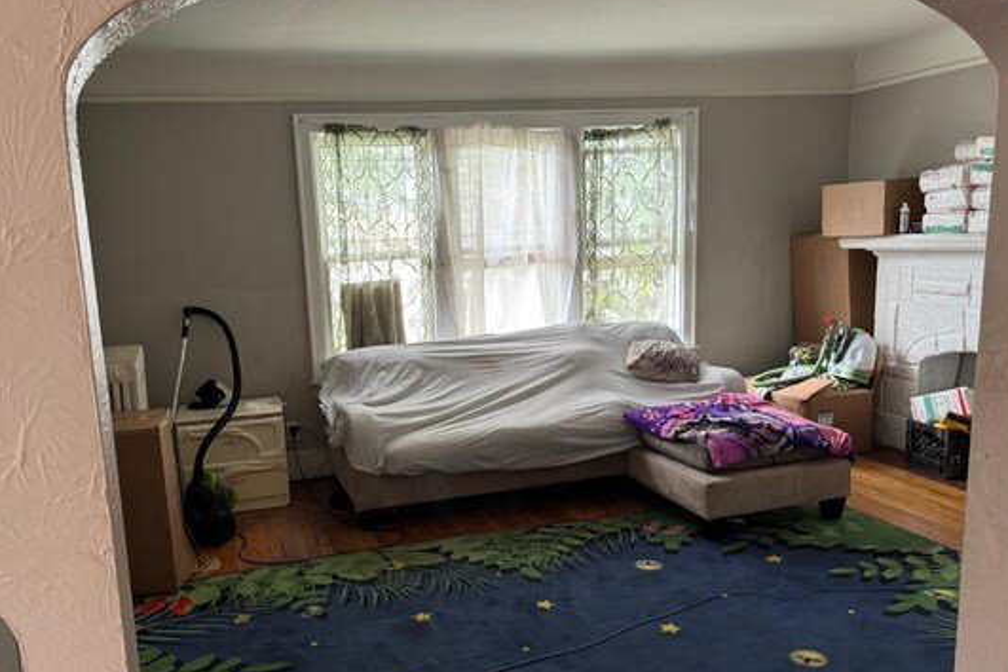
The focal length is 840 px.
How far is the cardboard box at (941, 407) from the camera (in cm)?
447.3
